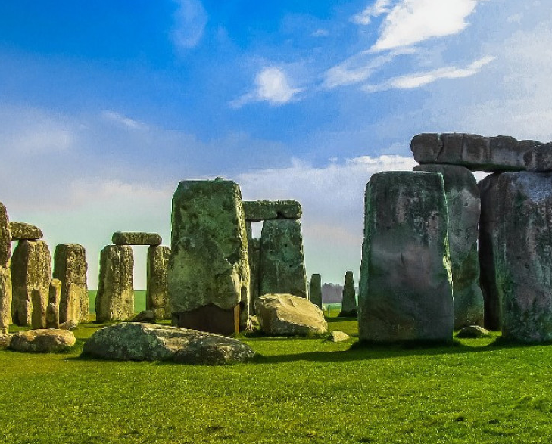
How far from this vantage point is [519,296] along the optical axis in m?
9.80

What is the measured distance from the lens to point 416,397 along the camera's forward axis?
230 inches

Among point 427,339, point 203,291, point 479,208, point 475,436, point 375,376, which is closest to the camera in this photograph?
point 475,436

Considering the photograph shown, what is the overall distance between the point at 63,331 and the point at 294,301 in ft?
17.5

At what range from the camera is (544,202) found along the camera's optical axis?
9964mm

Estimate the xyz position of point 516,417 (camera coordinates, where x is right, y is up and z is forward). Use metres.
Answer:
(1.86, -1.52, 5.05)

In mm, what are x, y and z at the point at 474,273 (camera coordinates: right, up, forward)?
(4308, -1118, 14247)

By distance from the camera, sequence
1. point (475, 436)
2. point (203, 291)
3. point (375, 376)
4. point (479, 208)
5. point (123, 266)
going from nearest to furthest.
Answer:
point (475, 436) < point (375, 376) < point (203, 291) < point (479, 208) < point (123, 266)

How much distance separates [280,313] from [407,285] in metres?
4.02

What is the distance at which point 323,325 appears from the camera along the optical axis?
44.1 ft

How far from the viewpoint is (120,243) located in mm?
22076

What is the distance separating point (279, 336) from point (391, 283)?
144 inches

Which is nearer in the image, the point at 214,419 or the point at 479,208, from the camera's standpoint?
the point at 214,419

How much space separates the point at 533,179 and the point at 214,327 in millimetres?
5930

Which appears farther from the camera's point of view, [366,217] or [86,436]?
[366,217]

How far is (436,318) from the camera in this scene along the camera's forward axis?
373 inches

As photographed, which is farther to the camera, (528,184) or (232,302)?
(232,302)

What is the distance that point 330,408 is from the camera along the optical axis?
18.1 feet

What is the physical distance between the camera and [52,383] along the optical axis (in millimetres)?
6812

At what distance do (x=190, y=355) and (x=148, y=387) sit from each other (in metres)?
1.69

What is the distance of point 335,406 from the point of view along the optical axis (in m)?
5.56

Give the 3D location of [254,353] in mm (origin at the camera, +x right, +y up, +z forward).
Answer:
(-271, -1700, 8573)

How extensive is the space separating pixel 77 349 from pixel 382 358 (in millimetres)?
4640
